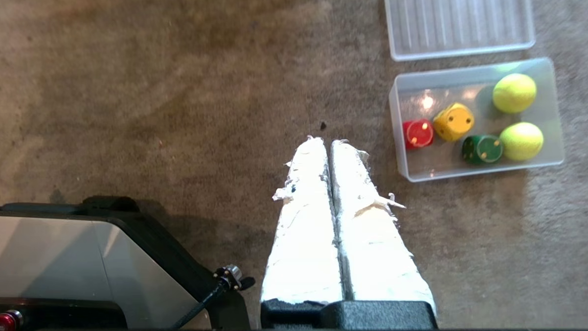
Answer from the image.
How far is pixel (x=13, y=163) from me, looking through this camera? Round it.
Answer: 24 in.
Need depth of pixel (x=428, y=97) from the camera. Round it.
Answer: 23 in.
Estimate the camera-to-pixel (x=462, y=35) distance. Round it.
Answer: 23 in.
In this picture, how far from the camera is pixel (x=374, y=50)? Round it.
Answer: 23 in.
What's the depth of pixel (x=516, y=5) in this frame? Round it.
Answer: 23 in.
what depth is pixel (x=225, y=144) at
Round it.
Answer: 23 in.
